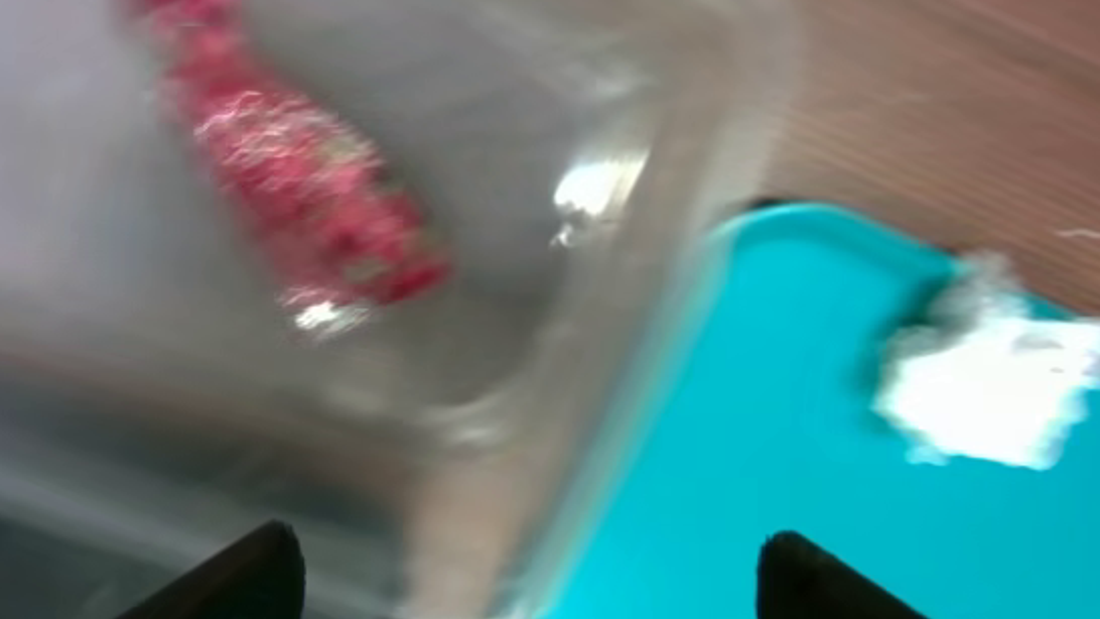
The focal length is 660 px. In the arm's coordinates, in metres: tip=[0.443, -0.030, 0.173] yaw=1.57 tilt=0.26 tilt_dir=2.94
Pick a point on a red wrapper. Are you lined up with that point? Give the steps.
Red wrapper: pixel (333, 222)
Where the gripper would land: (508, 322)
Gap right in the image ≈ -0.062 m
Gap up in the image ≈ 0.041 m
Image right, in the arm's axes = (cos(yaw), sin(yaw)) = (cos(1.57), sin(1.57)) = (0.001, 1.000)
Image up, in the arm's axes = (-sin(yaw), cos(yaw)) = (-1.000, 0.001)
Move = gap right × image right + gap up × image up = -0.062 × (0.001, 1.000) + 0.041 × (-1.000, 0.001) = (-0.041, -0.062) m
Target = tip + move = (0.443, -0.030) + (-0.041, -0.062) = (0.402, -0.092) m
Length of the move = √((-0.041)² + (-0.062)²) = 0.074 m
Lined up (within 0.02 m)? 0.074 ≥ 0.02, so no
